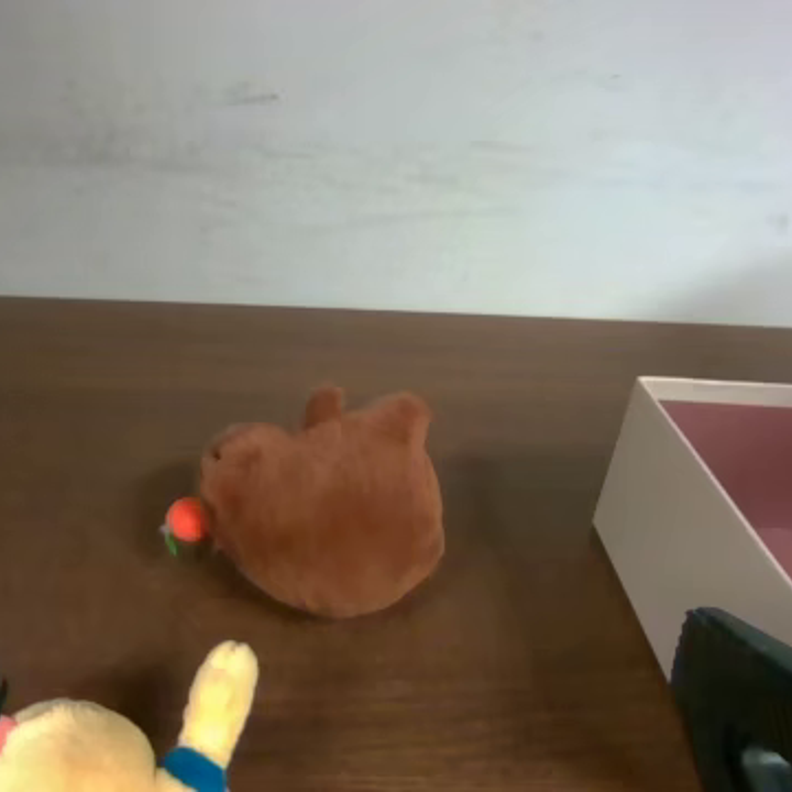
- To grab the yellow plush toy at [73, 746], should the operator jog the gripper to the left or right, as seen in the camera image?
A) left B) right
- A)
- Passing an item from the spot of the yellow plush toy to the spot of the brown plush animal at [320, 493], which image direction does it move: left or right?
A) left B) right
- B)
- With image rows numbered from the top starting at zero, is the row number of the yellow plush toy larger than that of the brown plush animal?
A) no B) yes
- B)
